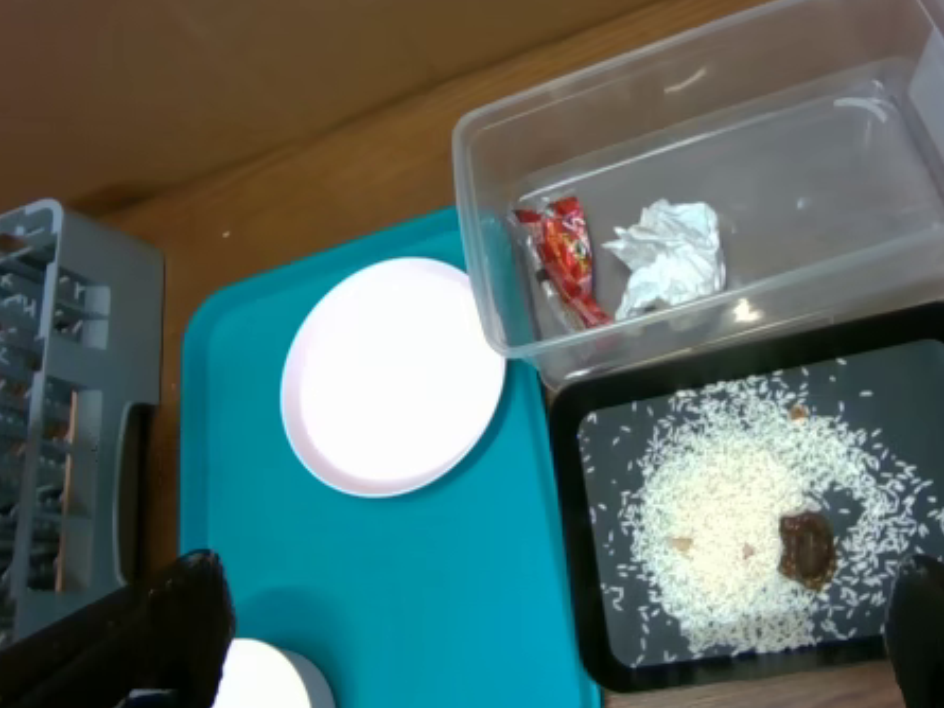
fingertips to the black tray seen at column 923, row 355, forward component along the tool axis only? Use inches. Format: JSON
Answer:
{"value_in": 12.5}
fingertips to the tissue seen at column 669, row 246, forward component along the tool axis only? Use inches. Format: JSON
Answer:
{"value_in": 14.4}
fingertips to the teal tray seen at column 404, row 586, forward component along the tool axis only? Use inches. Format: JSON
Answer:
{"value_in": 11.5}
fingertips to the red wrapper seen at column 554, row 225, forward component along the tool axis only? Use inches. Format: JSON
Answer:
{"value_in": 17.1}
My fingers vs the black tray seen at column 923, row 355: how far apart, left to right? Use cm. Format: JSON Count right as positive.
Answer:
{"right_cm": 22.9}
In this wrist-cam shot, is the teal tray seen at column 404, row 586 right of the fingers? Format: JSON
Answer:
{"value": false}
